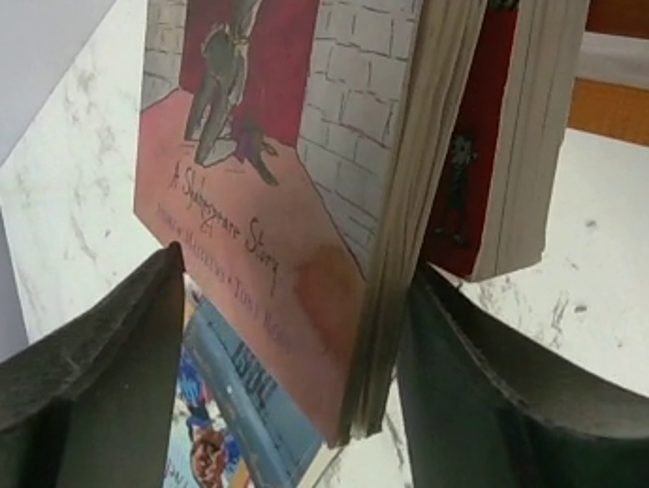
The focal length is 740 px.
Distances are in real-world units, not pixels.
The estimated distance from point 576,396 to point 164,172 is 149 millimetres.
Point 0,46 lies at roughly 634 millimetres from the camera.
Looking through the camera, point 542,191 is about 142 millimetres away.
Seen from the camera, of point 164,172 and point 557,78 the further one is point 164,172.
